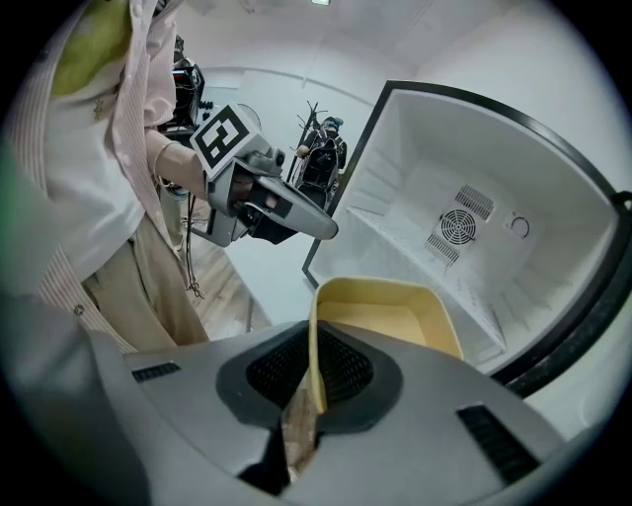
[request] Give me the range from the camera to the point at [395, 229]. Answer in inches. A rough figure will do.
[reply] Approx. 15in
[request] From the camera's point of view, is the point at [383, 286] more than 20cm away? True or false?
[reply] False
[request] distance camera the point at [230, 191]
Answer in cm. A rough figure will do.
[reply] Approx. 13cm
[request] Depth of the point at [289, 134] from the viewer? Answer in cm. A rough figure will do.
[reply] Approx. 188cm
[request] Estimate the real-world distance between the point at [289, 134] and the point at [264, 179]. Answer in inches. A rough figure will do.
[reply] Approx. 96in
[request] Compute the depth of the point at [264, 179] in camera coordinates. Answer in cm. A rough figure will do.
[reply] Approx. 14cm
